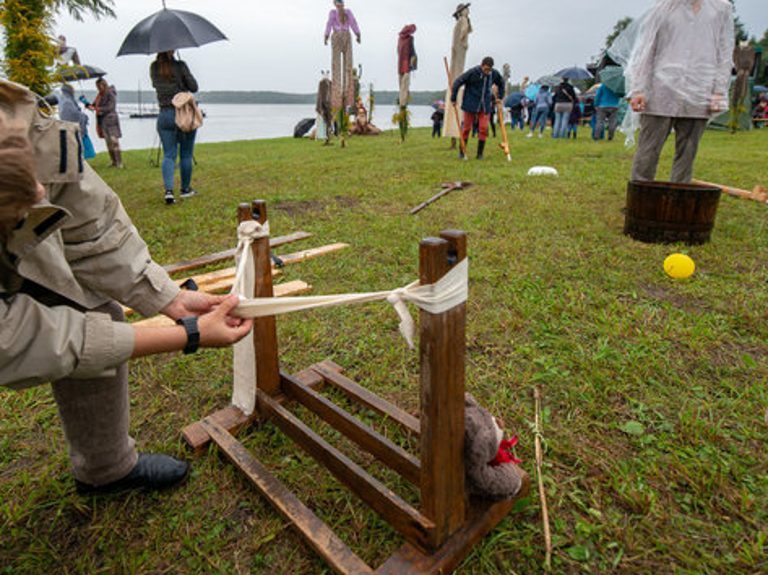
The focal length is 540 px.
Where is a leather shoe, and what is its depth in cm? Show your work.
Position in the image: (143, 476)
Endpoints: (78, 492), (190, 465)
Size in the image = √((190 − 78)² + (492 − 465)²) = 115 px
Physical size ≈ 24.5 cm
Depth = focal length × physical size ÷ size in the image = 540 × 24.5 ÷ 115 = 115.0 cm
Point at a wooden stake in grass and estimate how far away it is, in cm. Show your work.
Position in the image: (539, 475)
Endpoints: (536, 387), (547, 570)
Size in the image = √((547 − 536)² + (570 − 387)²) = 183 px
Physical size ≈ 41.0 cm
Depth = focal length × physical size ÷ size in the image = 540 × 41.0 ÷ 183 = 121.0 cm
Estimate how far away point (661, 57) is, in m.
2.421
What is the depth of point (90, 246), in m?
0.987
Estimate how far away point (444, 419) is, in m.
0.931
